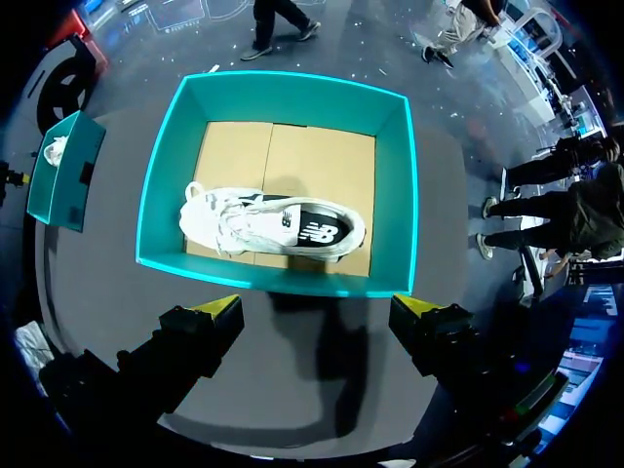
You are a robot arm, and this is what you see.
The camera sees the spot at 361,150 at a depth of 39.3cm.
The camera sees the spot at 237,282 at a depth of 21.2cm.
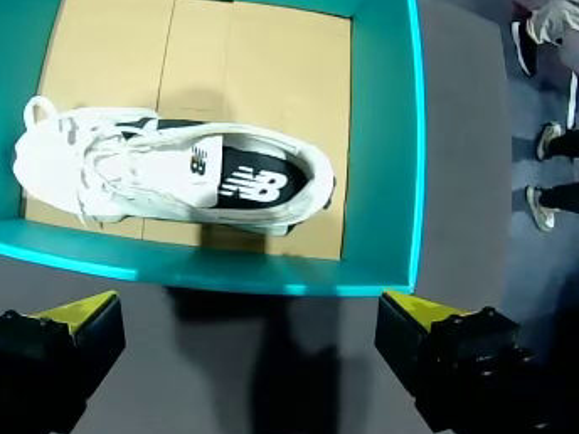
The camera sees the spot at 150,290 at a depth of 34.5cm.
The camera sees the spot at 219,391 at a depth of 36.6cm.
